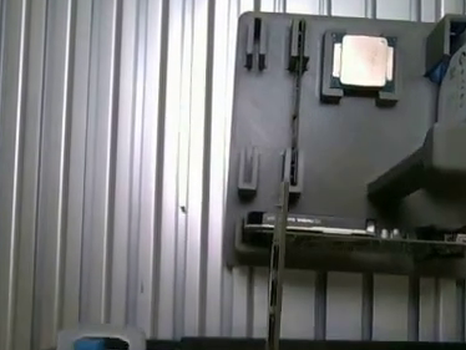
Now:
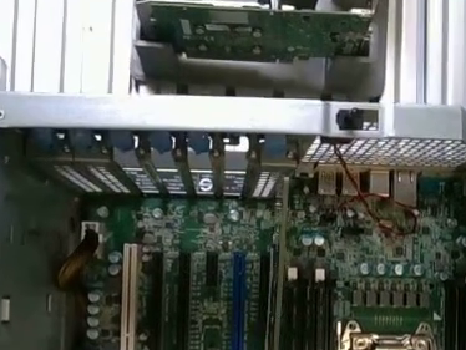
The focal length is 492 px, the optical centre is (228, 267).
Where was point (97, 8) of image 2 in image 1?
[191, 192]
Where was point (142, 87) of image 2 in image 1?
[235, 270]
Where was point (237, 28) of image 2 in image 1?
[341, 242]
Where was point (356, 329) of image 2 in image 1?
out of view
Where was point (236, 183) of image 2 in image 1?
out of view
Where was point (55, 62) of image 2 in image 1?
[151, 247]
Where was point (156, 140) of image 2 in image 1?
out of view
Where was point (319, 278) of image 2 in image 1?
out of view
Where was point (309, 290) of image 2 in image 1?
out of view
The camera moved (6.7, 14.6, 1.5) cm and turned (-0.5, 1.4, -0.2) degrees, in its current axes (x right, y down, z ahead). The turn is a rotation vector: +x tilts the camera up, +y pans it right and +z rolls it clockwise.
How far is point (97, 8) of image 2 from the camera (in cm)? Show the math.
Same point in image 1: (191, 192)
Lens distortion: small
Without the rotation = (191, 192) rotated by (0.5, -1.4, 0.2) degrees = (179, 187)
Parallax in y = 187 - 8 = 179 px
Pixels from centre = 187 - 267 = -80 px
Depth = (focal length · move down - pixels from centre · move ahead) / parallax = (492 · 14.6 - (-80) · 1.5) / 179 = (7183.2 - (-120)) / 179 = 7303.2 / 179 = 40.8 cm
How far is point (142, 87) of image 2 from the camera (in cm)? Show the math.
Same point in image 1: (235, 270)
Lens distortion: small
Without the rotation = (235, 270) rotated by (0.5, -1.4, 0.2) degrees = (223, 266)
Parallax in y = 266 - 87 = 179 px
Pixels from centre = 266 - 267 = -1 px
Depth = (focal length · move down - pixels from centre · move ahead) / parallax = (492 · 14.6 - (-1) · 1.5) / 179 = (7183.2 - (-1.5)) / 179 = 7184.7 / 179 = 40.1 cm
